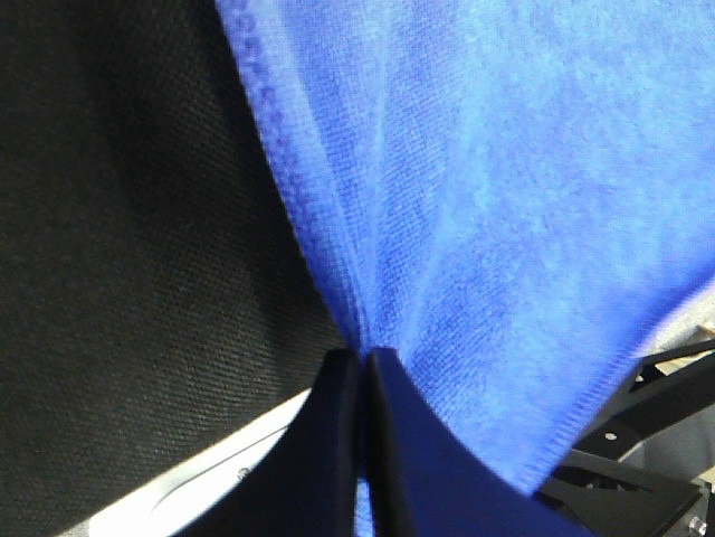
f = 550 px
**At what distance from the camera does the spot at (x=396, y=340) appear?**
13.8 centimetres

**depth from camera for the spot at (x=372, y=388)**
9.9 centimetres

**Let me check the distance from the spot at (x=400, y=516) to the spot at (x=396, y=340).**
7.6 centimetres

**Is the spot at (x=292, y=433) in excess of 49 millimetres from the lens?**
Yes

